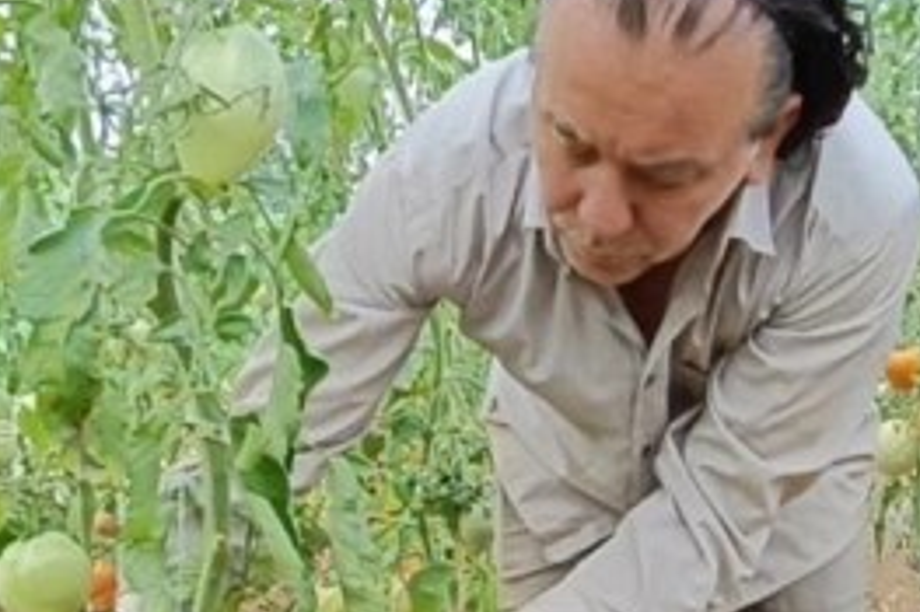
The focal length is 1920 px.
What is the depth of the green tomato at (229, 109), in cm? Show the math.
Edges: (235, 25), (224, 187)
Real size ≈ 9.4 cm
Size in the image = sqrt((235 - 224)^2 + (187 - 25)^2) = 162 px
Distance from the camera = focal length * real size / size in the image = 1920 * 9.4 / 162 = 111.4 cm
